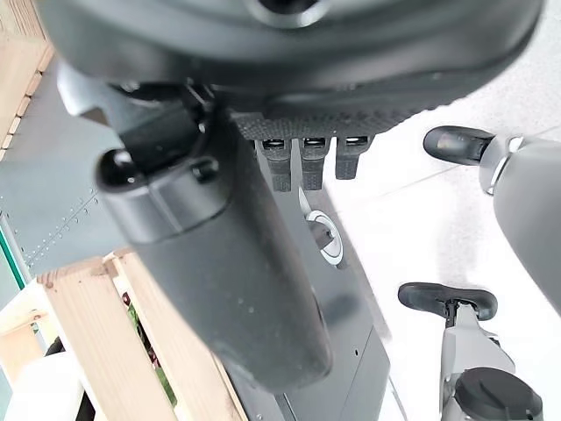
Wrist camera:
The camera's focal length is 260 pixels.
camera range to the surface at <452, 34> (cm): 4.2
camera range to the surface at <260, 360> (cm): 9.2
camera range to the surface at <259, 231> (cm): 6.9
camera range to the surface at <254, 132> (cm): 7.8
